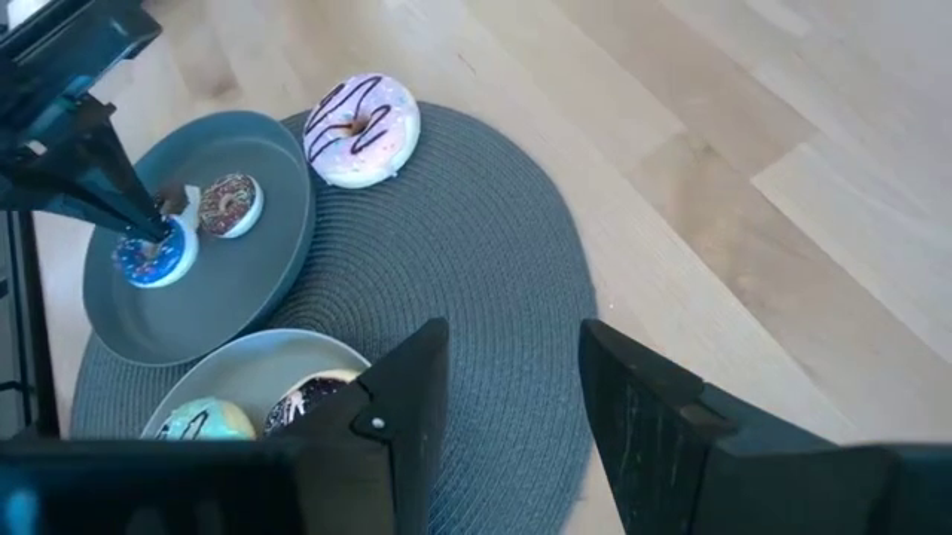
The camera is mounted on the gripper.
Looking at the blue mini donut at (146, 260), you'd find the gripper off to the right in this shot.
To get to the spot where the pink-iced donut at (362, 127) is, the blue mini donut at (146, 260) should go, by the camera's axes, 13.2 cm right, 8.8 cm up and 1.6 cm forward.
